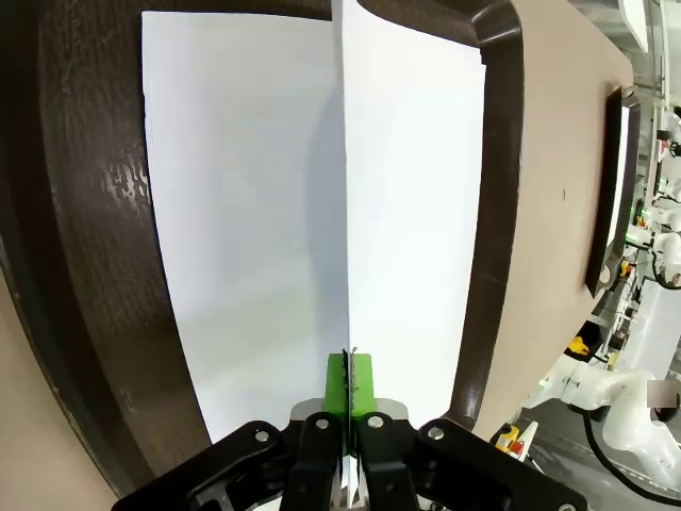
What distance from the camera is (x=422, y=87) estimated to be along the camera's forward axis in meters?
0.198

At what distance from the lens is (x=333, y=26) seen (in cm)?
14.9

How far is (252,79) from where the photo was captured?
131mm

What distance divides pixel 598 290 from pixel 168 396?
0.753m

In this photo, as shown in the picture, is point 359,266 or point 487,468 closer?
point 487,468

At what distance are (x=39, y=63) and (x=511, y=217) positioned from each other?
0.940 ft

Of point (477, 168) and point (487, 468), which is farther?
point (477, 168)

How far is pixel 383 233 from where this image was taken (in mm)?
210

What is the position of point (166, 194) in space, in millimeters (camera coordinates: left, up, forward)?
(62, 23, 128)

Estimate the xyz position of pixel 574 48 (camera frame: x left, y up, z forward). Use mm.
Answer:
(-282, 252, 349)

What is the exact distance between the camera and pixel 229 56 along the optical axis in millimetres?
122

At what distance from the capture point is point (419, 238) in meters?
0.232

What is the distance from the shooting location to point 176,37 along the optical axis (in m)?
0.113

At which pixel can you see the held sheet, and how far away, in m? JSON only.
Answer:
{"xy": [416, 212], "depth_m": 0.224}

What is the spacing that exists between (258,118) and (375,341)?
148 mm

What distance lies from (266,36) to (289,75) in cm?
1.9

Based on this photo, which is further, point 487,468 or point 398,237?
point 398,237

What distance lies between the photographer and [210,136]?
0.128m
